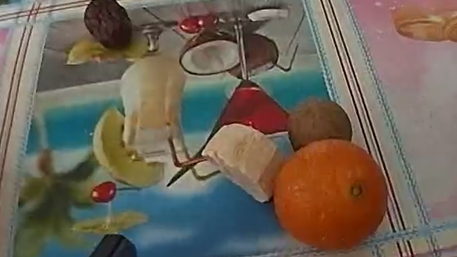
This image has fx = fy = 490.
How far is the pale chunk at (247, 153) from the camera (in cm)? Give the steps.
Physical span ≈ 1.8 cm
Endpoints: (233, 182), (259, 130)
Span in the image = √((259 − 233)² + (182 − 130)²) = 58 px
Depth = focal length × physical span / span in the image = 490 × 1.8 / 58 = 15.2 cm
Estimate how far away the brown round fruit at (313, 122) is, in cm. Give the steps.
Physical span ≈ 2.1 cm
Endpoints: (287, 127), (348, 116)
Span in the image = √((348 − 287)² + (127 − 116)²) = 62 px
Depth = focal length × physical span / span in the image = 490 × 2.1 / 62 = 16.6 cm
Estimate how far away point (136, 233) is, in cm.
15.0
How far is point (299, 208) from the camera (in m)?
0.134
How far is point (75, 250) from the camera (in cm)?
14.4
